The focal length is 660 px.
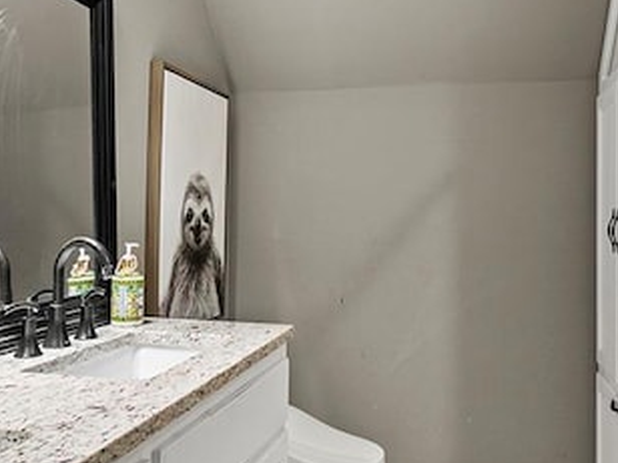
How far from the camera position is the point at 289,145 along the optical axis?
9.21 ft

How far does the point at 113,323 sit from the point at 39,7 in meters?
0.81

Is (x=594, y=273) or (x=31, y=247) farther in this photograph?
(x=594, y=273)

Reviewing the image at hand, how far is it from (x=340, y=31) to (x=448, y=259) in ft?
3.23

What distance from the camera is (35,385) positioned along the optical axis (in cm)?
117

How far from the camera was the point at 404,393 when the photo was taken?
2658 mm

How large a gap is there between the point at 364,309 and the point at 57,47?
1.52 meters

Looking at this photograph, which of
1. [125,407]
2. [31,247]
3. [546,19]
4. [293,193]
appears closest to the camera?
[125,407]

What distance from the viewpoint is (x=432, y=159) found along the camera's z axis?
2638 mm

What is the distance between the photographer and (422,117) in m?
2.66

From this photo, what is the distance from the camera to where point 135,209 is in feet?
6.85

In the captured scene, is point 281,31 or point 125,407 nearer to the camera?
point 125,407

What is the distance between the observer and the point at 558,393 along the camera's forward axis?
2.48m

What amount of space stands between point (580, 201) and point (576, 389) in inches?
29.1

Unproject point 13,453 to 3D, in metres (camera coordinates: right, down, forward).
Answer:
(-0.35, 0.27, 0.83)

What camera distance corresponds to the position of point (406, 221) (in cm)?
266

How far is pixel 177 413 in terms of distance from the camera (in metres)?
1.06

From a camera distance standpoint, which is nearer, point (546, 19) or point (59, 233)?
point (59, 233)

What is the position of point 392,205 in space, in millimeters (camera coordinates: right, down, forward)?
(349, -104, 2680)

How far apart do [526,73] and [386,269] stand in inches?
37.5

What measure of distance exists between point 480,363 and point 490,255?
0.44 m

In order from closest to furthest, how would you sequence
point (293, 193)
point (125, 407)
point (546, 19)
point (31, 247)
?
point (125, 407) < point (31, 247) < point (546, 19) < point (293, 193)

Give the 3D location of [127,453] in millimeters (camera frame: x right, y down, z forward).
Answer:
(-247, 309, 923)
